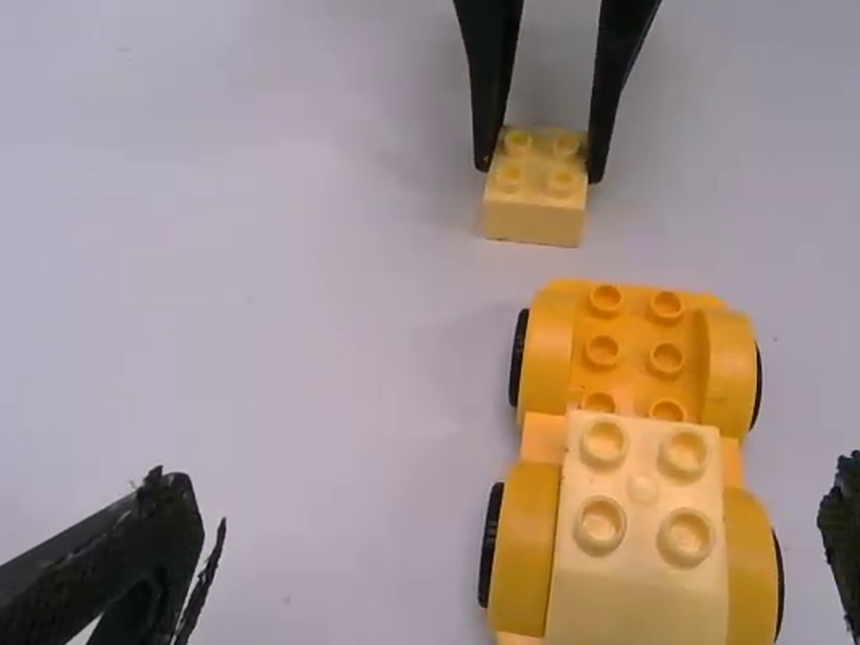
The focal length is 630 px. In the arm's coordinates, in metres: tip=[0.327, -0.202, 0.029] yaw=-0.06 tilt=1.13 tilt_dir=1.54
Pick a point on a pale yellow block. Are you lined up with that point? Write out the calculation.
Pale yellow block: pixel (639, 547)
Going straight down, the gripper lands at: (516, 572)
Offset right in the image ≈ 0.024 m
Offset up in the image ≈ 0.001 m
Image right, in the arm's axes = (cos(yaw), sin(yaw)) = (cos(-0.06), sin(-0.06)) = (0.998, -0.060)
Image up, in the arm's axes = (-sin(yaw), cos(yaw)) = (0.060, 0.998)
Move = offset right * image right + offset up * image up = 0.024 * (0.998, -0.060) + 0.001 * (0.060, 0.998) = (0.024, 0.000) m
Target = tip + move = (0.327, -0.202) + (0.024, 0.000) = (0.351, -0.202) m
Length of the move = sqrt(0.024^2 + 0.000^2) = 0.024 m
Lined up (within 0.02 m)? 0.024 >= 0.02, so no
